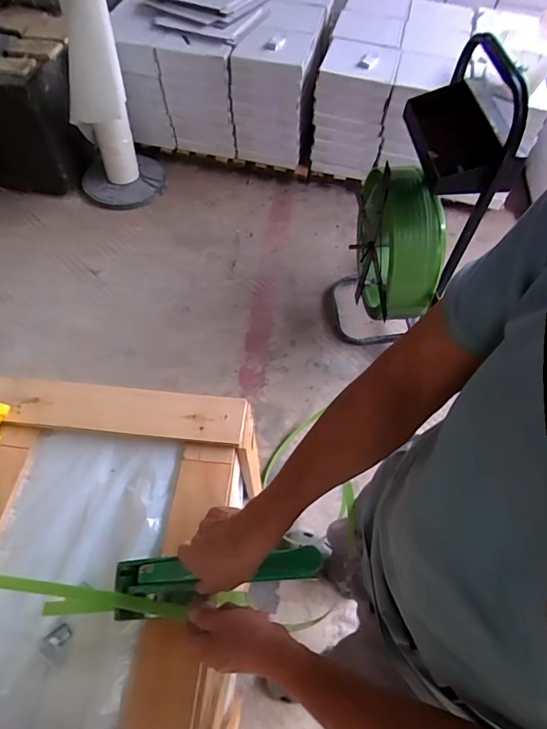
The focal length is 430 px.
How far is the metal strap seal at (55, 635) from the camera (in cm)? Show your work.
Edge pixels: (44, 644), (67, 622)
Actual span ≈ 4.1 cm
Apparent span = √((67 - 44)² + (644 - 622)²) = 32 px
Distance = focal length · actual span / apparent span = 430 · 4.1 / 32 = 55.1 cm
